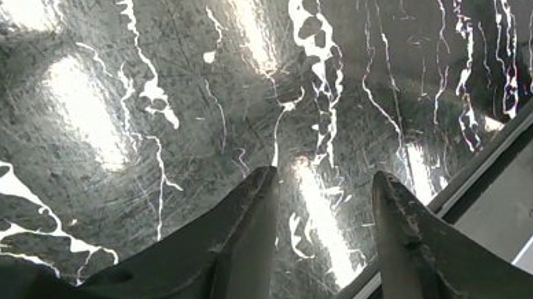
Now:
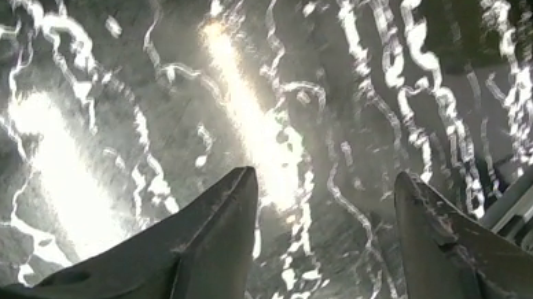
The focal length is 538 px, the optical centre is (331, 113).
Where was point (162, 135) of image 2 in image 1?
[157, 22]
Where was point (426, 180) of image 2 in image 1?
[465, 78]
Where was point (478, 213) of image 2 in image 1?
[511, 113]
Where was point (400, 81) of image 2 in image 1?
out of view
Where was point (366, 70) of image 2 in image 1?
out of view
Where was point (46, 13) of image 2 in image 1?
out of view
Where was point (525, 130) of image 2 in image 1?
out of view
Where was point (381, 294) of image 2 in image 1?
hidden
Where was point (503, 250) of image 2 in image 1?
on the gripper
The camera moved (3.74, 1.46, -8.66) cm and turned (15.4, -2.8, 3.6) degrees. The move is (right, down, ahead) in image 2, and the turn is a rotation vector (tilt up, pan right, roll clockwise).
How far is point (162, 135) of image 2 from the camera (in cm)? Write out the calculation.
Same point in image 1: (157, 22)
Lens distortion: small
Without the rotation = (157, 22) rotated by (-15.4, 2.8, -3.6) degrees = (186, 178)
Parallax in y = 178 − 135 = 43 px
Pixels from centre = 178 − 113 = 65 px
Depth = (focal length × move down − pixels from centre × move ahead) ÷ parallax = (538 × 1.46 − 65 × (-8.66)) ÷ 43 = (785.48 − (-562.9)) ÷ 43 = 1348.38 ÷ 43 = 31.4 cm
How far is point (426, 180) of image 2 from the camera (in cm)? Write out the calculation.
Same point in image 1: (465, 78)
Lens distortion: small
Without the rotation = (465, 78) rotated by (-15.4, 2.8, -3.6) degrees = (498, 215)
Parallax in x = 498 − 426 = 72 px
Pixels from centre = 498 − 331 = 167 px
Depth = (focal length × move right − pixels from centre × move ahead) ÷ parallax = (538 × 3.74 − 167 × (-8.66)) ÷ 72 = (2012.12 − (-1446.22)) ÷ 72 = 3458.34 ÷ 72 = 48.0 cm
